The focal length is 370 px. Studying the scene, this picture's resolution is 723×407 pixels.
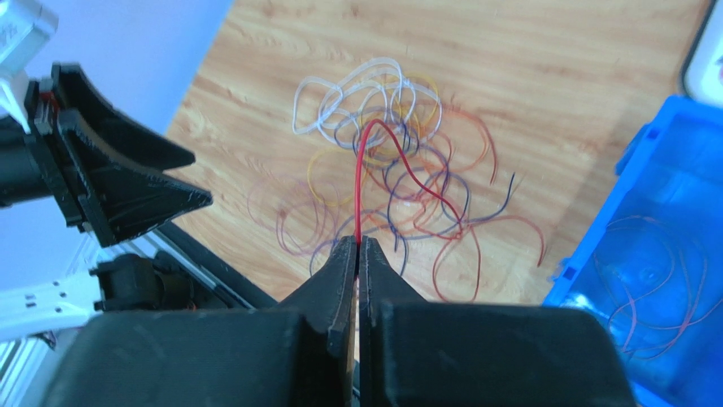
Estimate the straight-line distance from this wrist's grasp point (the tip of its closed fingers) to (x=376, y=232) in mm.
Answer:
351

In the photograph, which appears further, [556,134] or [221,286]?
[221,286]

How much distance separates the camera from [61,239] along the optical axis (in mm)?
721

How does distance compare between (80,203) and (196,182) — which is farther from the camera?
(196,182)

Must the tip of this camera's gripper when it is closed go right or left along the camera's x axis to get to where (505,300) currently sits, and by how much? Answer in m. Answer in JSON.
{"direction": "right", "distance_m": 0.171}

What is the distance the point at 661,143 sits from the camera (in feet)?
1.137

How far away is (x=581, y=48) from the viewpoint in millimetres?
442

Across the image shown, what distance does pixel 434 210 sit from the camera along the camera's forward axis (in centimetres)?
47.3

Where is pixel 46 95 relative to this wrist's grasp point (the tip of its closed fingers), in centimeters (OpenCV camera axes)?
(-21.1, -9.0, 9.6)

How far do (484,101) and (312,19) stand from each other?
34.3 centimetres

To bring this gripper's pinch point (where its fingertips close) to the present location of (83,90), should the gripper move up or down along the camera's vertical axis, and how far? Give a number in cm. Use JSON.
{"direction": "up", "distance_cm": 10.6}

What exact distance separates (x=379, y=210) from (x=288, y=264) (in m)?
0.162

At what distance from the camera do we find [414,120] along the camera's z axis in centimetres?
51.1

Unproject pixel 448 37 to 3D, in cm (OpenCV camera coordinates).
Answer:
(13.1, -23.5, 51.8)

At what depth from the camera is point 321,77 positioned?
1.949 feet

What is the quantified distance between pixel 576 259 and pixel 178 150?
0.372m

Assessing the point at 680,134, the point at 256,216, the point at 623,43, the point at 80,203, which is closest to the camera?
the point at 80,203

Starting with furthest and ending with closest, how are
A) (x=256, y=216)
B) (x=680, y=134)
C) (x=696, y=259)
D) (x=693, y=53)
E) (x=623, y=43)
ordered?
(x=256, y=216)
(x=623, y=43)
(x=693, y=53)
(x=696, y=259)
(x=680, y=134)

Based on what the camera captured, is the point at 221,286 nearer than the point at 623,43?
No

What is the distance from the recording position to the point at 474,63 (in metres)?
0.494

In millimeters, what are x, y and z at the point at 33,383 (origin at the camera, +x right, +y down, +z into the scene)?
(-636, 357, 711)

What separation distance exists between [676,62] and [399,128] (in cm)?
32.1

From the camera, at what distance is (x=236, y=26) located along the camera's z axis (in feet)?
2.322

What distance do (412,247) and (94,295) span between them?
408 millimetres

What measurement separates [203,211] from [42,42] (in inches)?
17.49

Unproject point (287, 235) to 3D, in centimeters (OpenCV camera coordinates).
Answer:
(-10.5, 5.1, 55.5)

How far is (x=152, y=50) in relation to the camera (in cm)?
69.6
